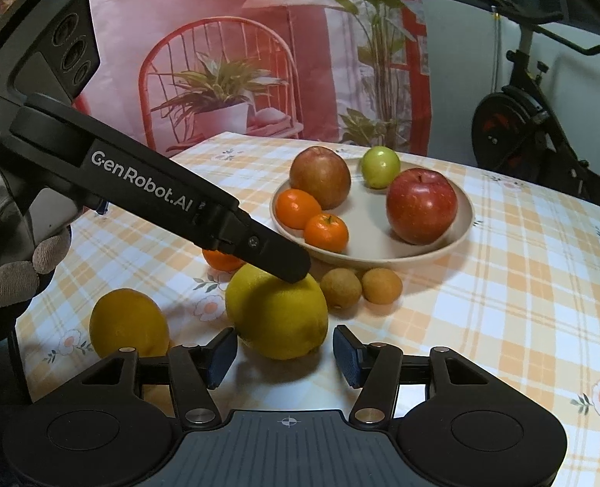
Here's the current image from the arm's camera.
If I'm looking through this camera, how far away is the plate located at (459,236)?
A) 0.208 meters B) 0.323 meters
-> A
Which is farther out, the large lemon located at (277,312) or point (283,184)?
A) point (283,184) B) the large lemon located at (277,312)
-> A
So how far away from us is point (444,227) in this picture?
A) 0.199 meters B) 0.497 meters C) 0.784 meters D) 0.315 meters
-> A
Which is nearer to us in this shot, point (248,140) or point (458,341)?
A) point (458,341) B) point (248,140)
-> A
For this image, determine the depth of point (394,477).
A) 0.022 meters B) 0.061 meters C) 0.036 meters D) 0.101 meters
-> C
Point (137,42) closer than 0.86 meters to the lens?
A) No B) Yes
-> B
